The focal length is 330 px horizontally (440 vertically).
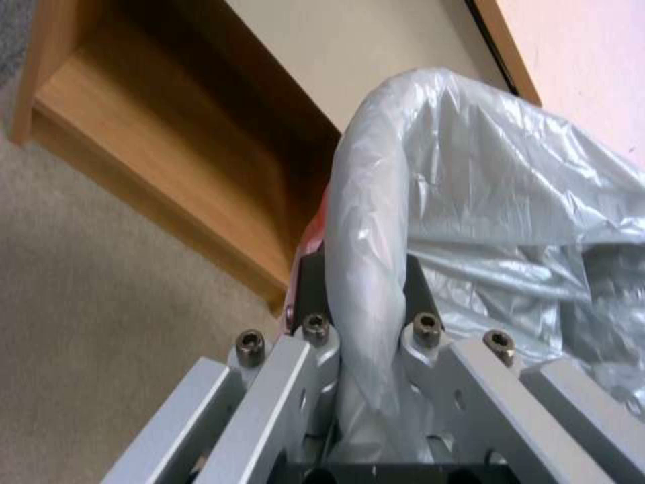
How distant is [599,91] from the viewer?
0.696 metres

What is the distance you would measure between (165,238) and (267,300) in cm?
17.8

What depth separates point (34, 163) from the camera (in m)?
0.382

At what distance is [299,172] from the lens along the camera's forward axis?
654 millimetres

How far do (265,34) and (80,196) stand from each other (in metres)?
0.291

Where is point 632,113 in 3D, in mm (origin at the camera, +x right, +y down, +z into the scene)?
(695, -219, 725)

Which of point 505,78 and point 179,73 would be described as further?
point 179,73

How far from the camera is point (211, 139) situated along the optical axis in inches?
20.09

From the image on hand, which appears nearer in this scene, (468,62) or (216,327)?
(468,62)

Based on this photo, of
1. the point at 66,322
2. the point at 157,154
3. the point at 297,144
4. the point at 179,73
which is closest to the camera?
the point at 66,322

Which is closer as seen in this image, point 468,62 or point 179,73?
point 468,62

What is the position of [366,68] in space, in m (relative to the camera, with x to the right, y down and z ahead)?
(0.041, -0.125, 0.310)

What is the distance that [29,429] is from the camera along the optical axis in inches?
11.84

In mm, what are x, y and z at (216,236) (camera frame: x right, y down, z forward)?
(-150, -8, 460)

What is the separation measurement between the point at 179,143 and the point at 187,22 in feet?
0.704

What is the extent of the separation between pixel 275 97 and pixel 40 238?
42.2cm

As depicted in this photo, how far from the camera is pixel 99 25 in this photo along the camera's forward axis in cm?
42.7

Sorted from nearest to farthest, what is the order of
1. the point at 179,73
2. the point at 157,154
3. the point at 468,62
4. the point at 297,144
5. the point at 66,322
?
the point at 468,62 < the point at 66,322 < the point at 157,154 < the point at 179,73 < the point at 297,144

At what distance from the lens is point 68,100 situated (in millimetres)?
366

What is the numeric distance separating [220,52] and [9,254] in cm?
40.4

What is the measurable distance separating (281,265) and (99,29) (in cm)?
34.6

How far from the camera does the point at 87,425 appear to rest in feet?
1.095

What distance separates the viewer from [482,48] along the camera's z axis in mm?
289
